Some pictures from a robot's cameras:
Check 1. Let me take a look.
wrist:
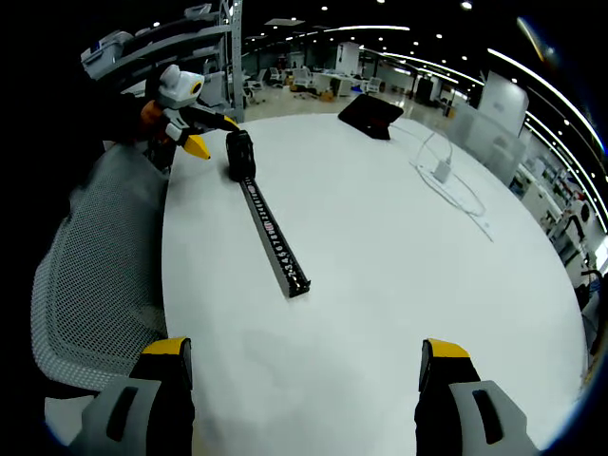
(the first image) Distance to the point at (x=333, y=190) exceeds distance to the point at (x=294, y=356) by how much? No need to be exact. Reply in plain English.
16 centimeters farther.
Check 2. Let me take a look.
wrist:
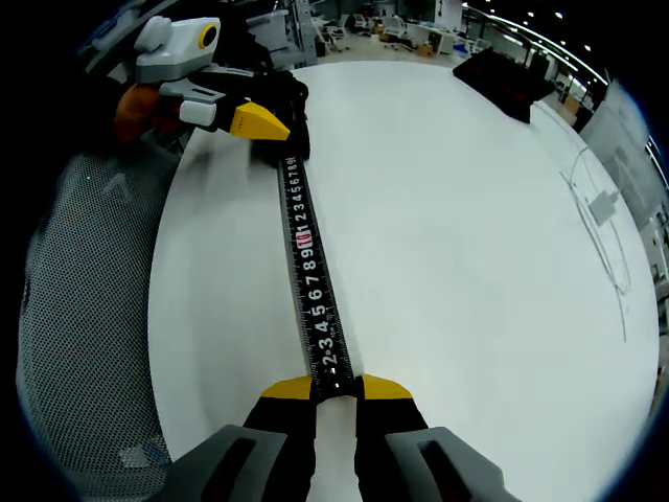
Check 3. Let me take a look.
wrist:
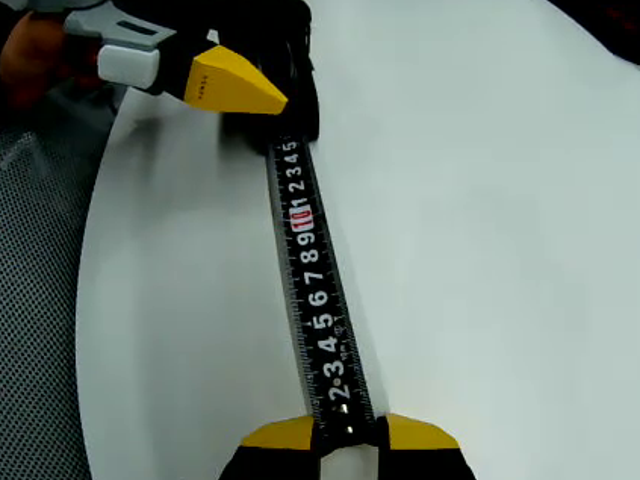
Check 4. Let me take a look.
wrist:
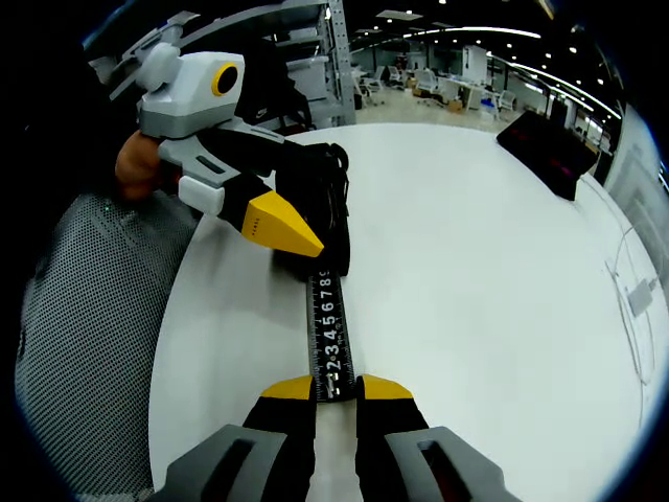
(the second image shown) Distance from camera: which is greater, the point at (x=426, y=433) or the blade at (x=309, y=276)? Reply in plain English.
Farther: the blade at (x=309, y=276)
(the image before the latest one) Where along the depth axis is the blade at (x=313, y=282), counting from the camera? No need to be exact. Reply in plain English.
Around 12 centimeters.
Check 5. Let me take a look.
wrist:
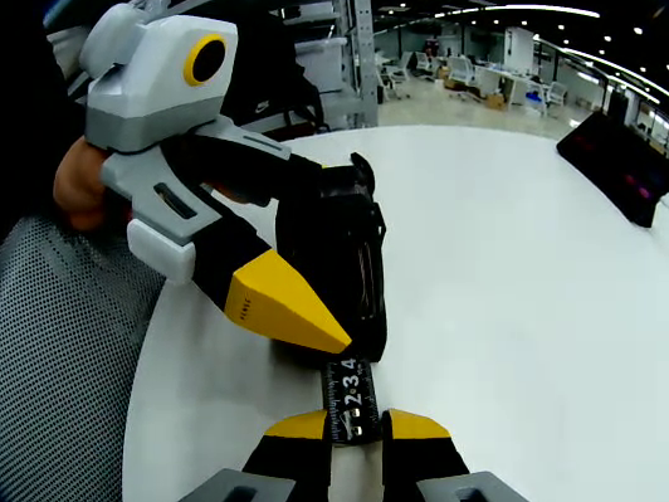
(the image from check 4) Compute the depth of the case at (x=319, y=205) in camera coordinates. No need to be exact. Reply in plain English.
Around 15 centimeters.
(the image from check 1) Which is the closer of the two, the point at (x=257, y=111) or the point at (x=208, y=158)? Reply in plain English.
The point at (x=208, y=158) is nearer the lens.
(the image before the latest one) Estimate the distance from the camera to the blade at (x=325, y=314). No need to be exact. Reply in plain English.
About 13 centimeters from the camera.
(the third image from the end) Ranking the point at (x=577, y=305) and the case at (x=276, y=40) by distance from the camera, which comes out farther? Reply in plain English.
The more distant is the case at (x=276, y=40).
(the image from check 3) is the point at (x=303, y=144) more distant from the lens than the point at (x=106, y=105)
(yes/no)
no
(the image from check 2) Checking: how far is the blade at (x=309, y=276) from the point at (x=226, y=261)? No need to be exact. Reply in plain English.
Somewhere around 8 centimeters.
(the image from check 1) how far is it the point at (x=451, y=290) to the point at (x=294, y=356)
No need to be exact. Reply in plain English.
I'd say 22 centimeters.
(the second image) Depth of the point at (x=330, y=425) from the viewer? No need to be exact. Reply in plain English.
The depth is 11 centimeters.
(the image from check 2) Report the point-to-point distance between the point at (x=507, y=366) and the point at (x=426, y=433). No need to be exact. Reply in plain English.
Close to 12 centimeters.
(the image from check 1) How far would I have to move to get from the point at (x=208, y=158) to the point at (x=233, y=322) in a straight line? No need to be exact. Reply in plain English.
Estimated: 22 centimeters.
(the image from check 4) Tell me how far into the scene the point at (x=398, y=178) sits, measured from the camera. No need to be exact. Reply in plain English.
It's roughly 24 centimeters from the lens.
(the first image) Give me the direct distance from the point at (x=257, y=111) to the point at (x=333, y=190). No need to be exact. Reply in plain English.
The distance is about 333 centimeters.
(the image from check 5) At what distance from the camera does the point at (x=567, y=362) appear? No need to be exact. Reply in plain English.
I'd say 11 centimeters.
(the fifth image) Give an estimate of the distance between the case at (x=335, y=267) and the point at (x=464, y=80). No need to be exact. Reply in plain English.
Roughly 479 centimeters in a straight line.
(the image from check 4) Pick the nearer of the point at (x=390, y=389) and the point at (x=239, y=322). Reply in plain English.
The closer one is the point at (x=390, y=389).
